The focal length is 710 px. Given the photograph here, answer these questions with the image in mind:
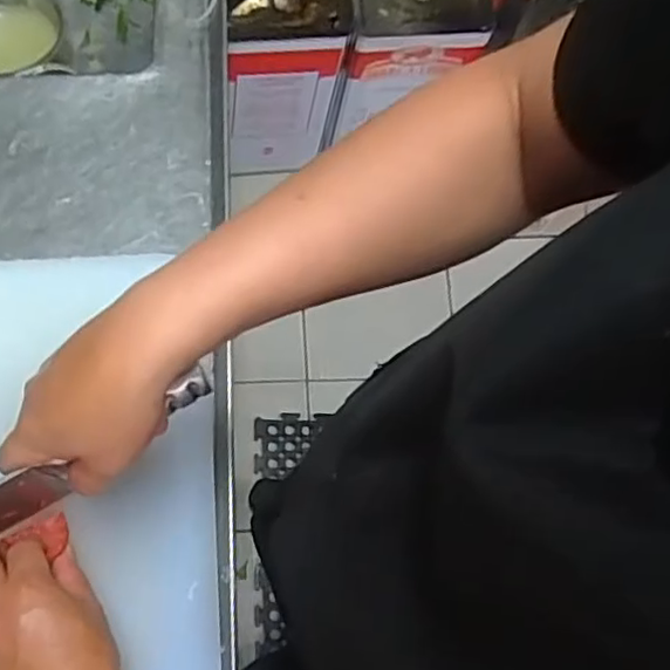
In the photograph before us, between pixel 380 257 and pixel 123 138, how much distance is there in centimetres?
33.3

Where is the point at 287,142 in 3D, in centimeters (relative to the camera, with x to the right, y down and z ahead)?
(-10.9, -36.8, 151.1)

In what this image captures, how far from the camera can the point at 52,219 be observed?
0.59m

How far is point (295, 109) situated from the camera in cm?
144.8

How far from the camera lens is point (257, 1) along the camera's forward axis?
130.3 cm

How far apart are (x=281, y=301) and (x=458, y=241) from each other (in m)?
0.10

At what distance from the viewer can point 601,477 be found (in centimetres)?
22.5

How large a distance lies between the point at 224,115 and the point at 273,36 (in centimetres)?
71.5

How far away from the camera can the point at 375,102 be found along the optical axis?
1.48m

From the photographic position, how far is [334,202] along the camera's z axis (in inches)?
14.83

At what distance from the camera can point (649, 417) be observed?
0.24m

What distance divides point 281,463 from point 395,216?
1025mm

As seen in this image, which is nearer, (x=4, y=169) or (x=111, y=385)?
(x=111, y=385)

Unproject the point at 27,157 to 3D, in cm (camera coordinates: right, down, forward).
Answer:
(-26.4, -15.0, 60.5)

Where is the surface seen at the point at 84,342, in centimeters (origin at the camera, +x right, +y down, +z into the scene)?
(-13.0, 0.4, 35.7)

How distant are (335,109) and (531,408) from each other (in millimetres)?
1316

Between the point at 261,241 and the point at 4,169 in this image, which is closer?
the point at 261,241

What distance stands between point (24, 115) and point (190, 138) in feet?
0.48

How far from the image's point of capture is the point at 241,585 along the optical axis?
49.40 inches

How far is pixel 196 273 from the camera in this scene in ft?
1.20
